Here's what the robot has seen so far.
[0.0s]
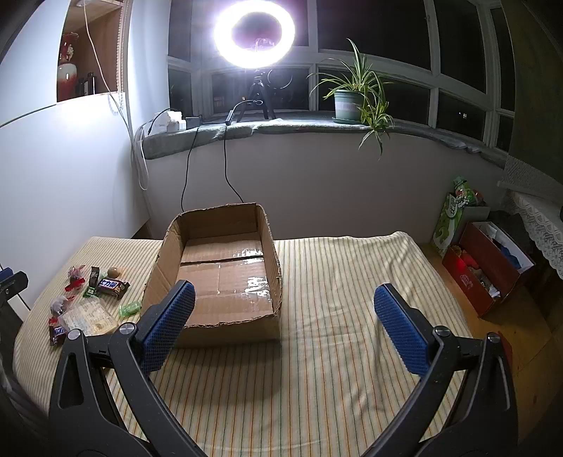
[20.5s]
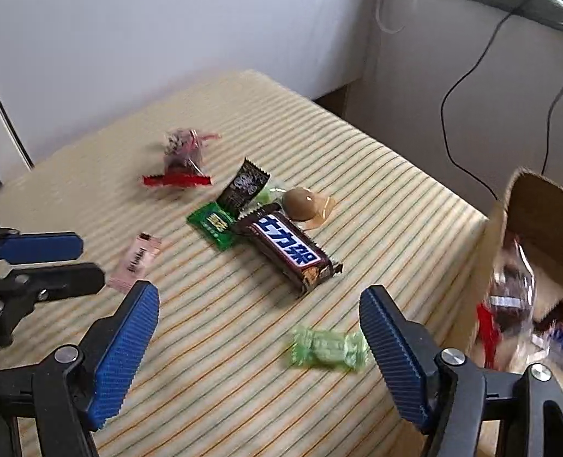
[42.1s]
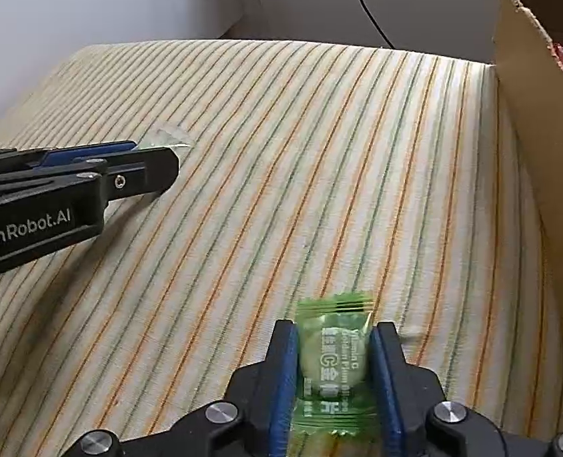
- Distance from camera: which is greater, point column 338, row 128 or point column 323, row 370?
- point column 338, row 128
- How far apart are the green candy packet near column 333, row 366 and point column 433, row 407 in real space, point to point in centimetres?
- about 4.1 cm
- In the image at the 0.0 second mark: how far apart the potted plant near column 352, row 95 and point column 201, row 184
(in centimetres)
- about 56.3 cm
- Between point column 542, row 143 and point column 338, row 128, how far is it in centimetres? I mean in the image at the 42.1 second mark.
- about 9.3 cm
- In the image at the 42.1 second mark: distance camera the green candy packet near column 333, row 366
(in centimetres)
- about 11.2 cm
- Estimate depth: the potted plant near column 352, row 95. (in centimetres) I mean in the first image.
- about 55.6 cm
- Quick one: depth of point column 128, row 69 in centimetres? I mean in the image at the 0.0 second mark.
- about 47.2 cm
